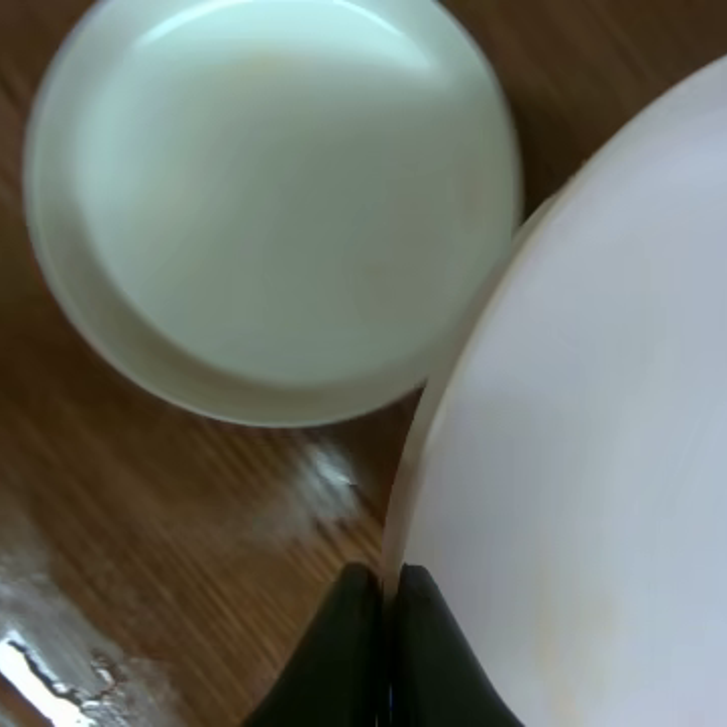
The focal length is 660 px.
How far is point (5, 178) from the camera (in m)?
0.259
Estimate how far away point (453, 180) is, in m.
0.272
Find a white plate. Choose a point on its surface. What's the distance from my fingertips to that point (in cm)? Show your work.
Where the fingertips would meet: pixel (378, 597), depth ≈ 9.5 cm
White plate: pixel (271, 144), depth ≈ 26.6 cm
Forward = object depth - fingertip depth = 26.6 - 9.5 = 17.1 cm
Right of the fingertips ≈ -4.5 cm
Down from the fingertips ≈ -12.3 cm
Total distance = sqrt(forward^2 + right^2 + down^2) = sqrt(17.1^2 + (-4.5)^2 + (-12.3)^2) = 21.5 cm
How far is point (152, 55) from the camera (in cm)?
25.3
